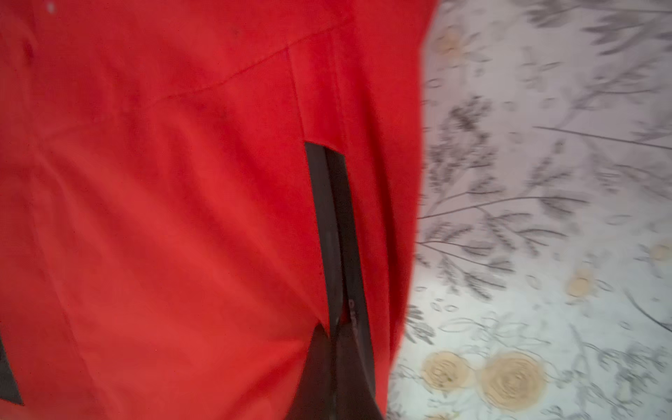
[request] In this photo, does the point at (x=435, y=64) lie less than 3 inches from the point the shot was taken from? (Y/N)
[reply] N
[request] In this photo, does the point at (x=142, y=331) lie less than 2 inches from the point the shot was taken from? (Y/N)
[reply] N
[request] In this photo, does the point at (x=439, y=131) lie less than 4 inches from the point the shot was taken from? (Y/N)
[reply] N
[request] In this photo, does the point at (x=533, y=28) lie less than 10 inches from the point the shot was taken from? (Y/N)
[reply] Y
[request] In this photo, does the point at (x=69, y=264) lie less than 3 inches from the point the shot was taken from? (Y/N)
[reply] N
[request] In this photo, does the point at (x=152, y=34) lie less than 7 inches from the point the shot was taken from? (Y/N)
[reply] Y
